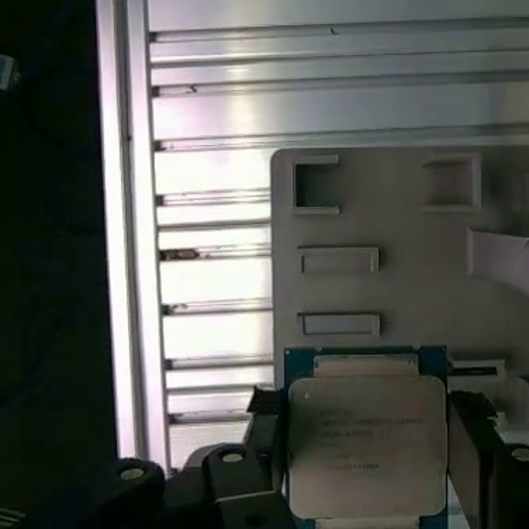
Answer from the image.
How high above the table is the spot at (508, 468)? 0.298 metres.
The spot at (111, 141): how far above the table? 0.000 metres.
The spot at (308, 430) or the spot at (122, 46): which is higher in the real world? The spot at (308, 430).
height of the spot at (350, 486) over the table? 0.256 metres.
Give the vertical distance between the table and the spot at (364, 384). 0.256 metres.
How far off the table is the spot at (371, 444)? 0.256 metres.
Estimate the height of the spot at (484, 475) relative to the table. 0.291 metres.
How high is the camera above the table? 0.408 metres.
